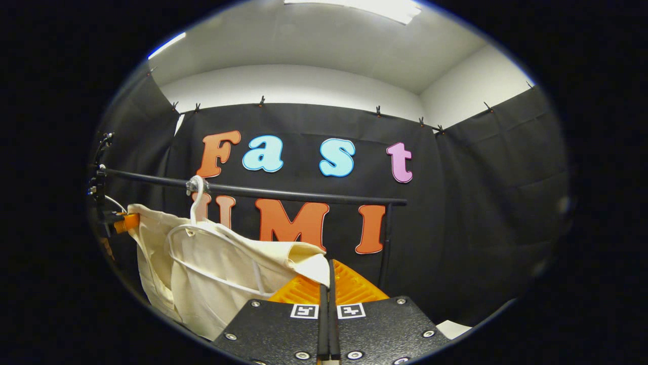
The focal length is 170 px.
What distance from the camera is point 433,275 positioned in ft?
2.553

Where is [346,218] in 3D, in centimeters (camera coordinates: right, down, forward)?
(11.0, 18.9, 82.6)

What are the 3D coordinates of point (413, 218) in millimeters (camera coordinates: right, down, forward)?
(535, 222, 858)

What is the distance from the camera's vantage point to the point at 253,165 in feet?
2.773

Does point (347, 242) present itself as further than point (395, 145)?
No

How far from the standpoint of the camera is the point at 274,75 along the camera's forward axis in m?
1.125

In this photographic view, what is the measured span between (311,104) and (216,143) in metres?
0.710

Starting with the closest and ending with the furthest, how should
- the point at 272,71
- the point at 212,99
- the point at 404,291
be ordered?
the point at 404,291 → the point at 212,99 → the point at 272,71

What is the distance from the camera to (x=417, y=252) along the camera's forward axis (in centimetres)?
81.1

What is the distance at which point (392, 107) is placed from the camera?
1.453m

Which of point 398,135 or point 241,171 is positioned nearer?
point 241,171

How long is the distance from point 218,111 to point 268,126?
0.483 metres

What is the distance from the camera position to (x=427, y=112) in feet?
5.321

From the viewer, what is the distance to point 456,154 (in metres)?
0.899

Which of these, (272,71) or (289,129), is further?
(272,71)

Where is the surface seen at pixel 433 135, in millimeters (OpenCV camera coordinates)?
(900, -477, 1059)

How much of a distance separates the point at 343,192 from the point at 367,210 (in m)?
0.172

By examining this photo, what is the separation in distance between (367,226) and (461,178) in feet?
2.640

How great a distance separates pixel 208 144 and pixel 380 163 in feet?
3.641

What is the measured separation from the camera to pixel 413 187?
0.907m

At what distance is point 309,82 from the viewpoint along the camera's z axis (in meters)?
1.216

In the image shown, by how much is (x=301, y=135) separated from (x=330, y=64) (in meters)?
1.397

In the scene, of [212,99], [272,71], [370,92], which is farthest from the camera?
[370,92]
